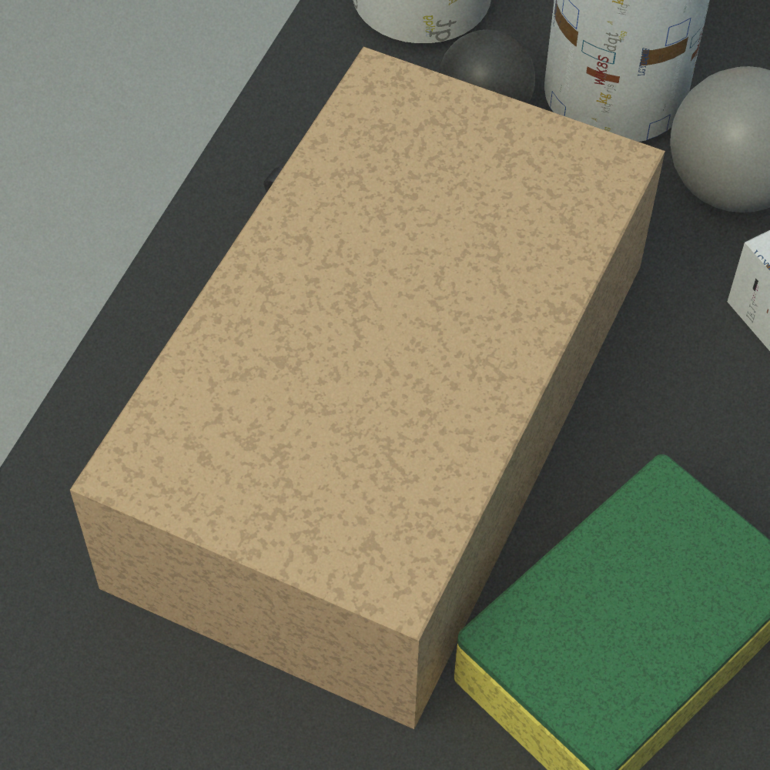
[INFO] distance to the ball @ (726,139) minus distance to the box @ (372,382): 8.9 centimeters.
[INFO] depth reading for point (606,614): 54.7 centimeters.
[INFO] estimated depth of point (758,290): 63.3 centimeters.
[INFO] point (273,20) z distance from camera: 195.1 centimeters.
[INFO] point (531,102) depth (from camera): 71.6 centimeters.
